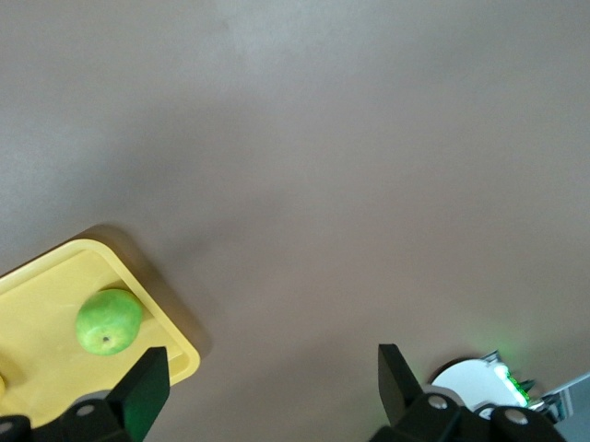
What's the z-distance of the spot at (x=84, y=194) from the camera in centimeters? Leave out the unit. 43.7
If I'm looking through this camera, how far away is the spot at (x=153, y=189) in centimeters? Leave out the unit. 45.1
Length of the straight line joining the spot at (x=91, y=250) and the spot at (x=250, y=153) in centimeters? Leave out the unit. 22.9
